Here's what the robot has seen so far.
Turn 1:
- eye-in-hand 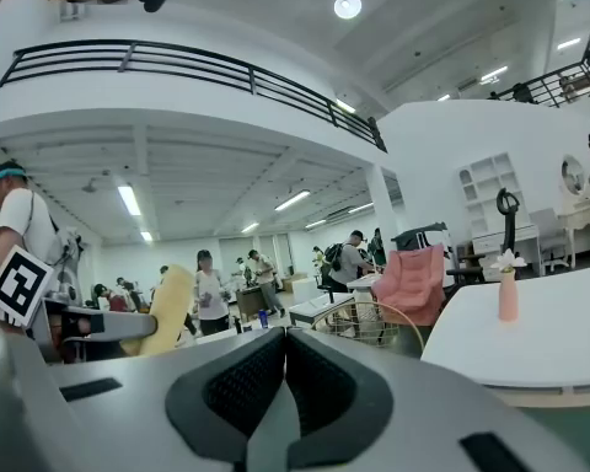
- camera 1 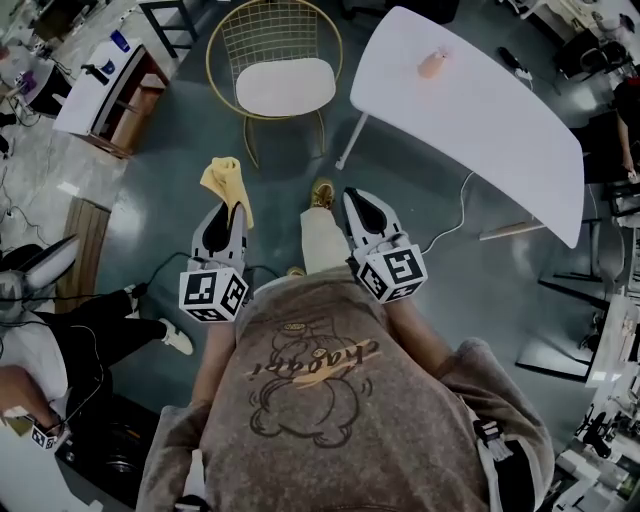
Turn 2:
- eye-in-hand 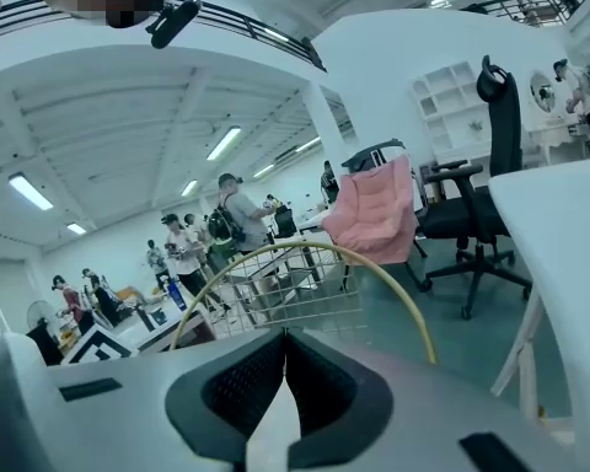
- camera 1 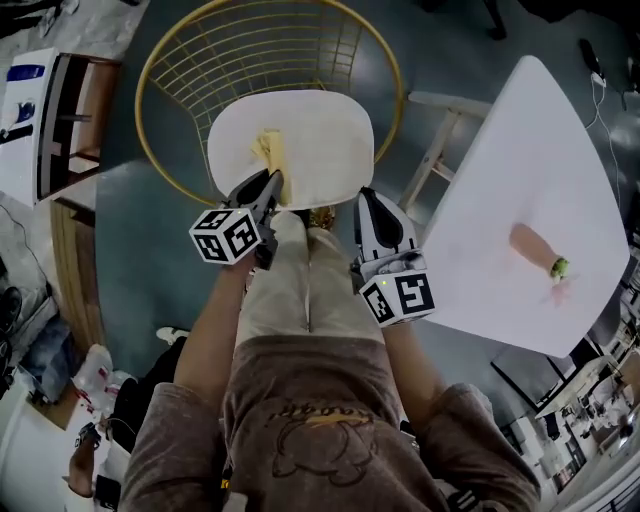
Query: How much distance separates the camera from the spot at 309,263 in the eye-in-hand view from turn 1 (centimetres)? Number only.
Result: 605
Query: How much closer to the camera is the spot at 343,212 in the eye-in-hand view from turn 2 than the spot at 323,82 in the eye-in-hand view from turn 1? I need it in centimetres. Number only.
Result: 196
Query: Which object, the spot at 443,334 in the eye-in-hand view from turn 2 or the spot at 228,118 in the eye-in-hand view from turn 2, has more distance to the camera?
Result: spot at 228,118 in the eye-in-hand view from turn 2
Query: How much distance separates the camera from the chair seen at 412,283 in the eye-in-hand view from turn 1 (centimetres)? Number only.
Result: 176
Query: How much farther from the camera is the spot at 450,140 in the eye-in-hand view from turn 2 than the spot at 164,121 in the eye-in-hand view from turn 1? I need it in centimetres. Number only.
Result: 82
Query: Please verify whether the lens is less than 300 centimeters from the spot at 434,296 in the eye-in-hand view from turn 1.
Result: Yes
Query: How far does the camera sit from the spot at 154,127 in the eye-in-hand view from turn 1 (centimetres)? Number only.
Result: 146
